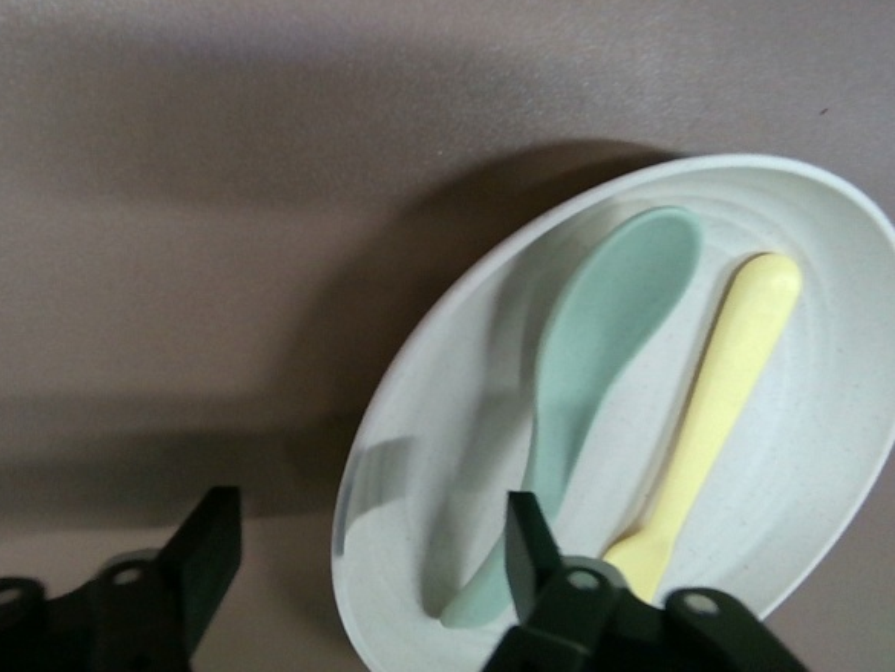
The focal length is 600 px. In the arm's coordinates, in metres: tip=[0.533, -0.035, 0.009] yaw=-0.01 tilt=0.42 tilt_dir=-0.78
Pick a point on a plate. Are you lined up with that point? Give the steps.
Plate: at (438, 456)
Where the gripper would land: (367, 519)
Gap right in the image ≈ 0.024 m
Gap up in the image ≈ 0.012 m
Image right, in the arm's axes = (cos(yaw), sin(yaw)) = (cos(-0.01), sin(-0.01)) = (1.000, -0.010)
Image up, in the arm's axes = (-sin(yaw), cos(yaw)) = (0.010, 1.000)
Move = gap right * image right + gap up * image up = 0.024 * (1.000, -0.010) + 0.012 * (0.010, 1.000) = (0.024, 0.012) m
Target = tip + move = (0.533, -0.035) + (0.024, 0.012) = (0.557, -0.023) m
Distance to move = sqrt(0.024^2 + 0.012^2) = 0.027 m
Lined up (within 0.02 m)? 0.027 >= 0.02, so no
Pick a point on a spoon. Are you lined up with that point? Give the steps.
Spoon: at (628, 285)
Where the gripper would land: (367, 519)
Gap right in the image ≈ 0.072 m
Gap up in the image ≈ 0.065 m
Image right, in the arm's axes = (cos(yaw), sin(yaw)) = (cos(-0.01), sin(-0.01)) = (1.000, -0.010)
Image up, in the arm's axes = (-sin(yaw), cos(yaw)) = (0.010, 1.000)
Move = gap right * image right + gap up * image up = 0.072 * (1.000, -0.010) + 0.065 * (0.010, 1.000) = (0.073, 0.064) m
Target = tip + move = (0.533, -0.035) + (0.073, 0.064) = (0.606, 0.029) m
Distance to move = sqrt(0.073^2 + 0.064^2) = 0.097 m
Lined up (within 0.02 m)? 0.097 >= 0.02, so no
